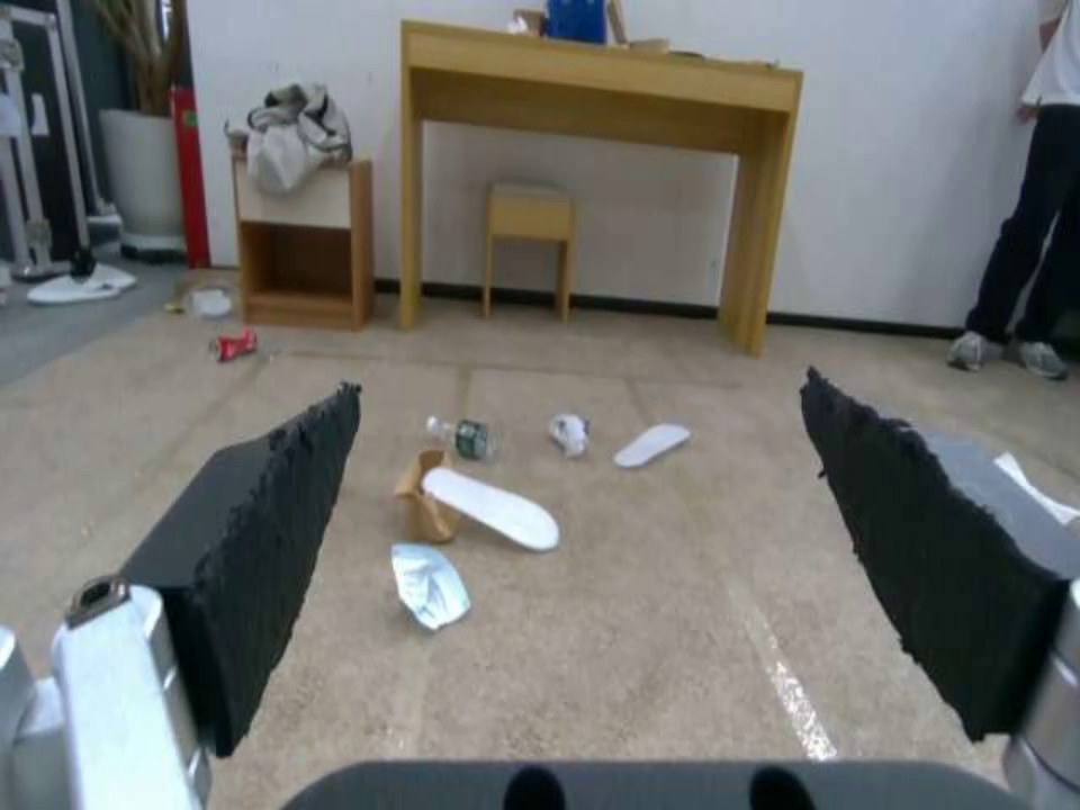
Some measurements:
the bag at x=298, y=127 span across	32 centimetres.
the bag at x=298, y=127 camera distance	180 centimetres.
